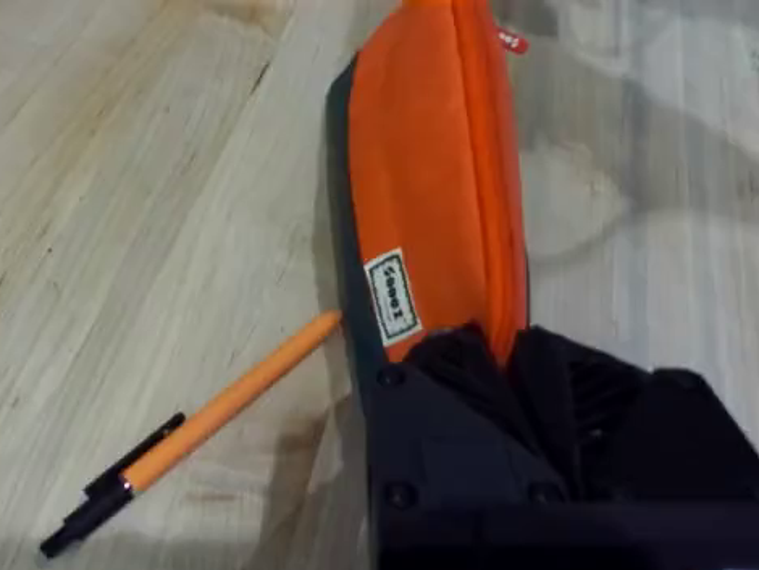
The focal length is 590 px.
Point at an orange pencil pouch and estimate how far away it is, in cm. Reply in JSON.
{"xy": [422, 147], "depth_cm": 22.1}
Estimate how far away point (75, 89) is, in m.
0.291
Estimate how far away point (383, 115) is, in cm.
23.8
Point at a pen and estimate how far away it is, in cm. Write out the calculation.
Pixel: (181, 435)
Endpoints: (41, 548), (335, 311)
Size in pixels = sqrt((335 - 41)^2 + (548 - 311)^2) = 378 px
Physical size ≈ 14.3 cm
Depth = focal length * physical size / size in pixels = 590 * 14.3 / 378 = 22.3 cm
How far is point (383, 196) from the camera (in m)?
0.228
